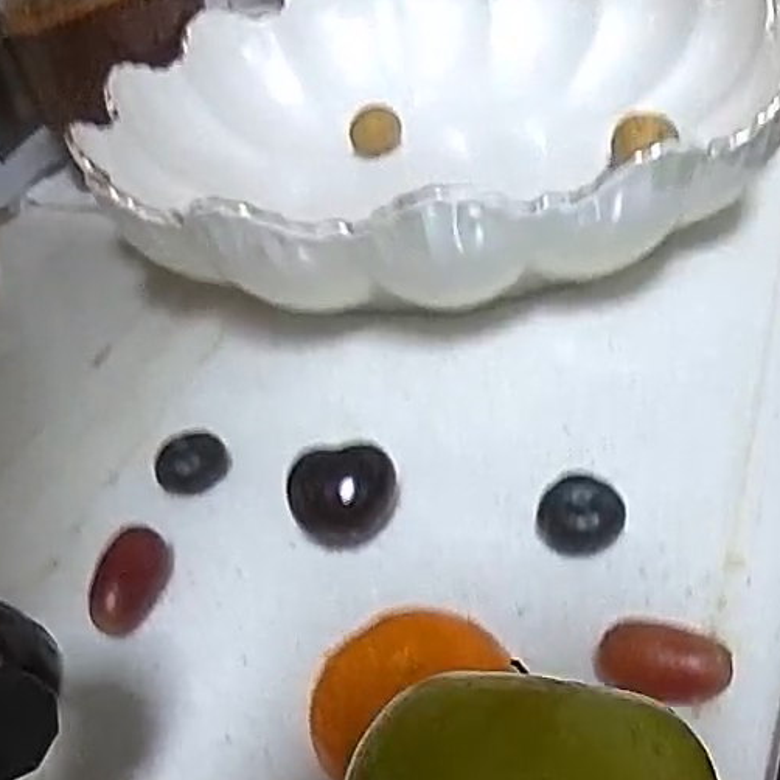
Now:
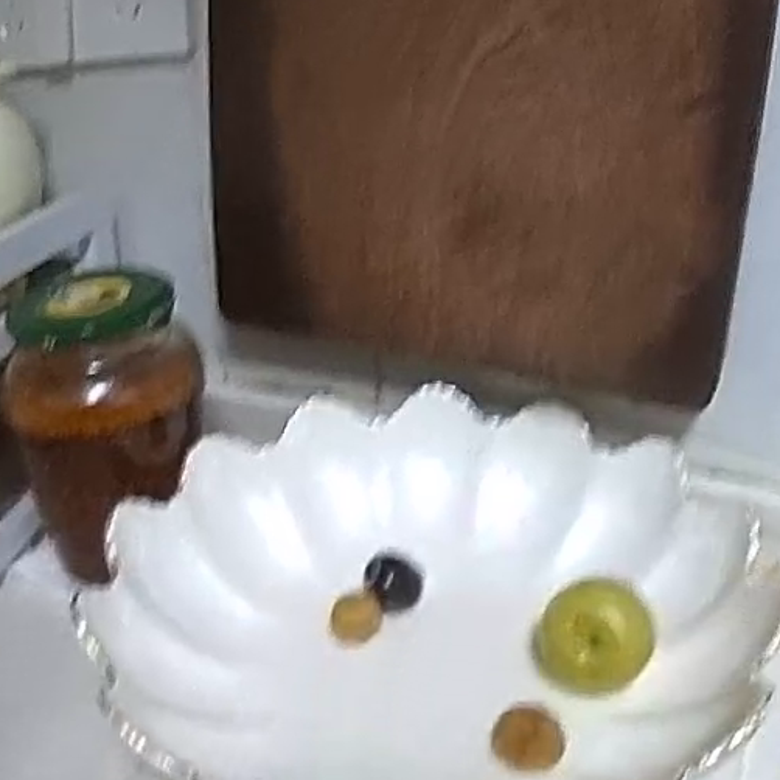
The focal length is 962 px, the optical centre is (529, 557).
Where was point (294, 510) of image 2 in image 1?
[298, 65]
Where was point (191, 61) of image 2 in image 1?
out of view
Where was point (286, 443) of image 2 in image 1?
[286, 9]
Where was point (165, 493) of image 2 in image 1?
[165, 60]
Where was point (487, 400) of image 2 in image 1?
out of view
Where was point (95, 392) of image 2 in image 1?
out of view
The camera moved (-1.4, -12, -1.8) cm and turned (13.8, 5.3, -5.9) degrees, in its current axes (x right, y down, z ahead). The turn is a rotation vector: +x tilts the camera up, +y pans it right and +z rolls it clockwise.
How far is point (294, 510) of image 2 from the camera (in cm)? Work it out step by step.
Same point in image 1: (298, 65)
Lens distortion: too large to triangulate
Depth by eye ≈ 46.1 cm
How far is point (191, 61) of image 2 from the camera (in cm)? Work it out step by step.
Same point in image 1: out of view, so can't triangulate
Depth by eye ≈ 44.1 cm
